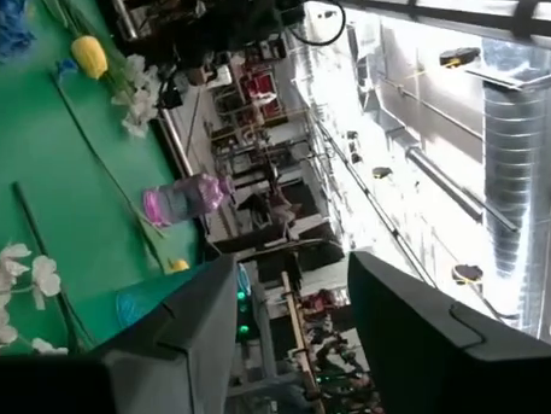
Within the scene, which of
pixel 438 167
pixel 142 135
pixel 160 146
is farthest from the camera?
pixel 438 167

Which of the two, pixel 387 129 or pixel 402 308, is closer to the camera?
pixel 402 308

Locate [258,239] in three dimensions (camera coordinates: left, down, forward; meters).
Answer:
(0.149, 0.273, 3.297)

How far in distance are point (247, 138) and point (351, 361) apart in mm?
2814

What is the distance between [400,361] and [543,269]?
3.855 meters

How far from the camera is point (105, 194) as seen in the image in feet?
1.440

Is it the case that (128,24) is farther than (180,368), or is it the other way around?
(128,24)

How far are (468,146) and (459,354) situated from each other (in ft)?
14.891

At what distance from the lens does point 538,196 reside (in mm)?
2944

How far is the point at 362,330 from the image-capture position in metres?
0.095

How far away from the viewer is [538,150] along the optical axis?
278.9 cm

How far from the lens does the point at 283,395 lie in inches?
136.96

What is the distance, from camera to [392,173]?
5148 mm

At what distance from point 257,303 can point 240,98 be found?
2.508m

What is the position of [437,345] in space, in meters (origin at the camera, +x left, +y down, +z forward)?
(-0.026, 0.022, 0.064)

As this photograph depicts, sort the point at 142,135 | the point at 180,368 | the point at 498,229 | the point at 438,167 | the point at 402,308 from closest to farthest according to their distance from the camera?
the point at 180,368, the point at 402,308, the point at 142,135, the point at 498,229, the point at 438,167

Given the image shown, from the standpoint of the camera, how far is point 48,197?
0.327 meters

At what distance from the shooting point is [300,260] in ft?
14.796

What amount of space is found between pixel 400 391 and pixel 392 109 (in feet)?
17.356

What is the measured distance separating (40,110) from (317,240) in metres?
4.219

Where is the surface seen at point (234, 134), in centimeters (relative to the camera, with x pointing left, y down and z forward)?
(52.3, -90.8, 487.8)

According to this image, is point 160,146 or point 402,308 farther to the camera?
point 160,146

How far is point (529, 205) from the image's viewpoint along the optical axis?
2.984 m
